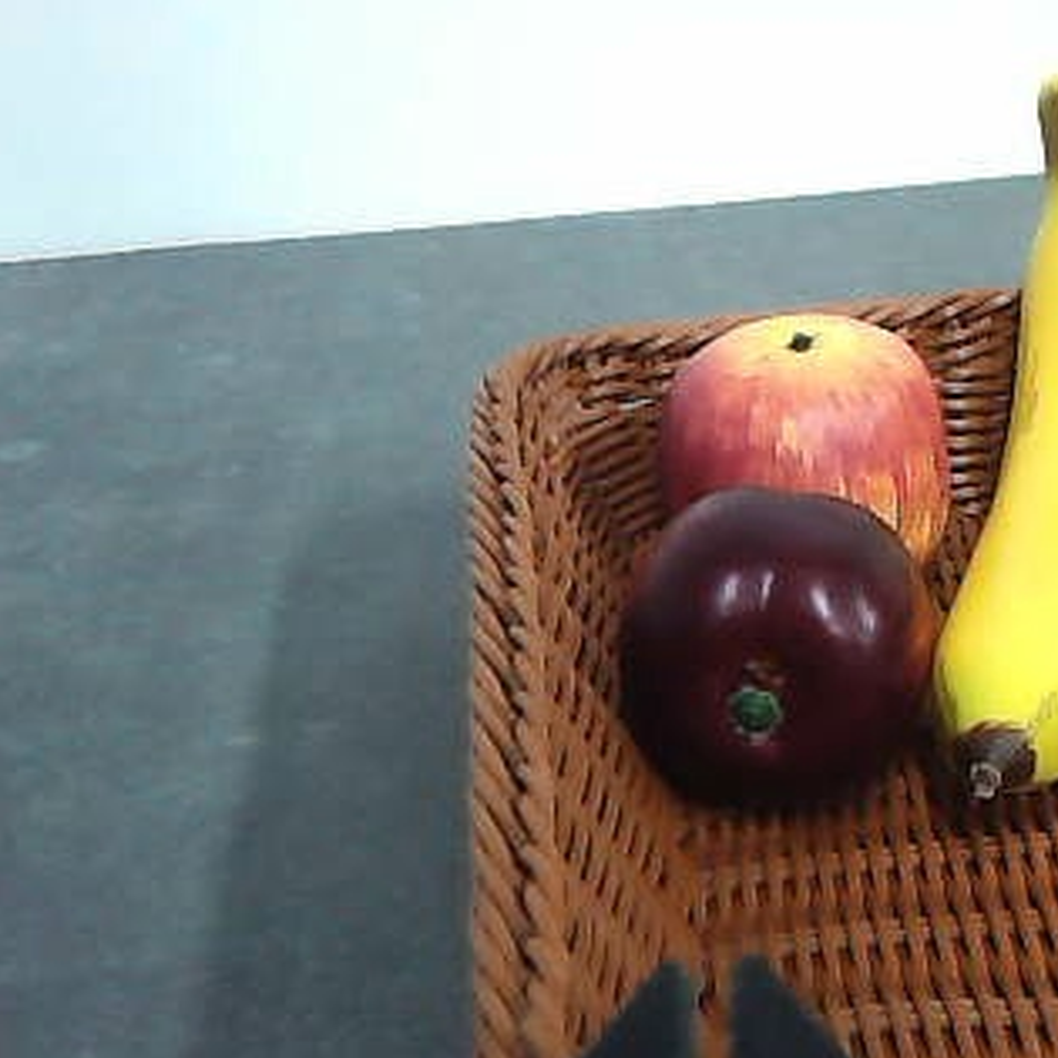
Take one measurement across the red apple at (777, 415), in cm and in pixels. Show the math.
Physical size ≈ 6.6 cm
Opposite edges: (670, 393), (946, 451)
Apparent size = √((946 - 670)² + (451 - 393)²) = 282 px
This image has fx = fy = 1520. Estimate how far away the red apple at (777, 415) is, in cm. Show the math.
Depth = focal length · physical size / apparent size = 1520 · 6.6 / 282 = 35.6 cm
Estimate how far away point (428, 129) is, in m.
0.673
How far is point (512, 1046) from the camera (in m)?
0.201
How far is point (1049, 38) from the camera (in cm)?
69.6
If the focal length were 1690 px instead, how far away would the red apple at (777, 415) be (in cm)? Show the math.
Depth = focal length · physical size / apparent size = 1690 · 6.6 / 282 = 39.6 cm
